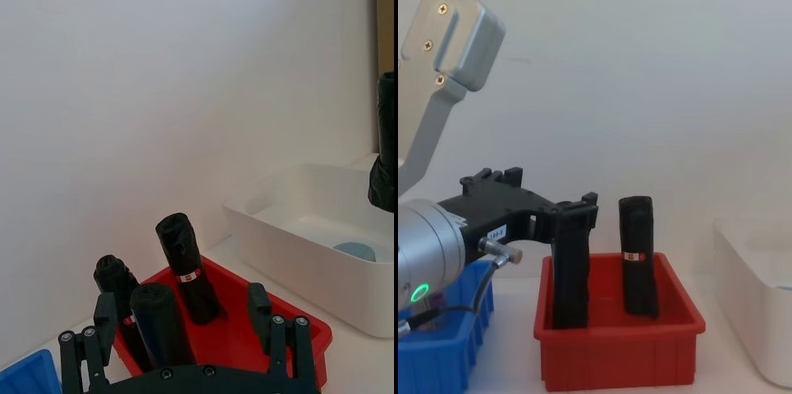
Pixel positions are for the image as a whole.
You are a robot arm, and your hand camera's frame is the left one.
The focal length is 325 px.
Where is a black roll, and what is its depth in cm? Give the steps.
Location: (162, 323)
Opposite edges: (139, 333), (182, 318)
Apparent span = sqrt((182 - 139)**2 + (333 - 318)**2) = 46 px
Real span ~ 4.0 cm
Distance from the camera = focal length * real span / apparent span = 325 * 4.0 / 46 = 28.3 cm
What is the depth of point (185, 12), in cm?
53.1
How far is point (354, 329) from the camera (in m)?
0.38
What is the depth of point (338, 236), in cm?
54.7
